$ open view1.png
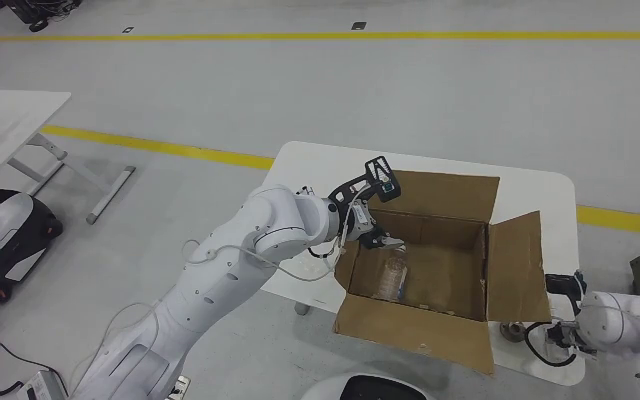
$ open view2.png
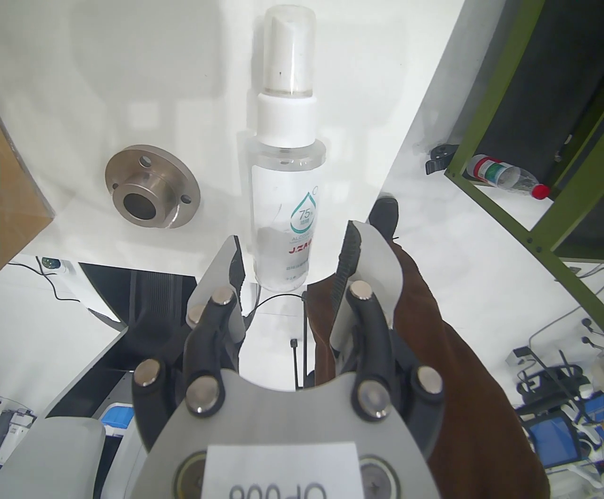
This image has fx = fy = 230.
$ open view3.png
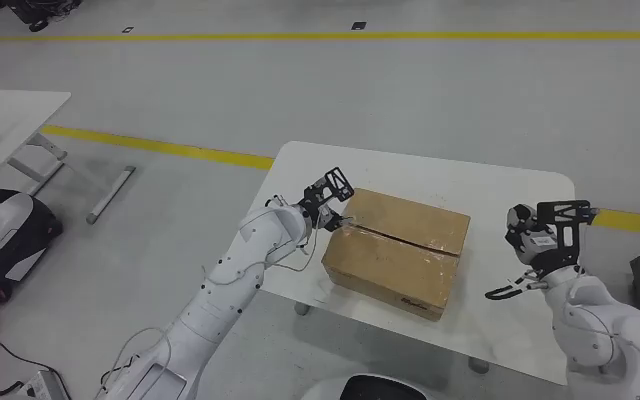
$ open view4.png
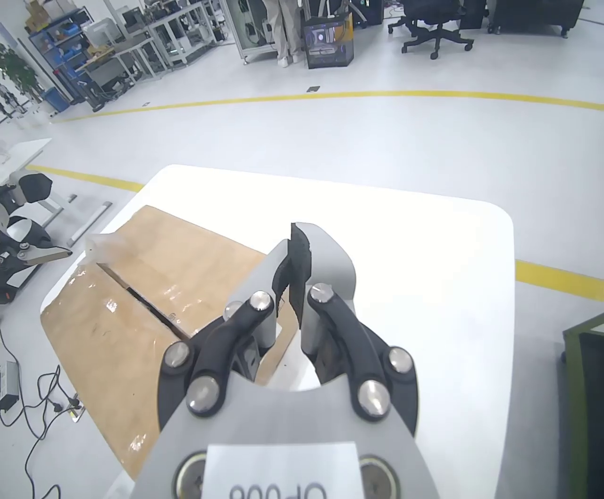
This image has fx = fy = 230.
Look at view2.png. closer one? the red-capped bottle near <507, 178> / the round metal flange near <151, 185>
round metal flange
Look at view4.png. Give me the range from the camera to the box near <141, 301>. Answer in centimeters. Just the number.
29.0
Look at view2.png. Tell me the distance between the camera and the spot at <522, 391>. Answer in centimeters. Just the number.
195.8
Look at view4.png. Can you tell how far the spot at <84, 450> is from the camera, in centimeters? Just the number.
89.5
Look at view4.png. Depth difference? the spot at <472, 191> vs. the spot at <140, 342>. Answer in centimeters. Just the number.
89.8
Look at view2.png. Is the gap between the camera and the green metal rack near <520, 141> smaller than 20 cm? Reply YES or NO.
NO
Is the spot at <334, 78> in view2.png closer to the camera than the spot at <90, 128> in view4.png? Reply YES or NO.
YES
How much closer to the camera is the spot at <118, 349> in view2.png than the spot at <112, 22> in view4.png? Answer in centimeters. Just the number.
292.0
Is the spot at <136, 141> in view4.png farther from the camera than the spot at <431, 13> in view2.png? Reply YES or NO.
YES
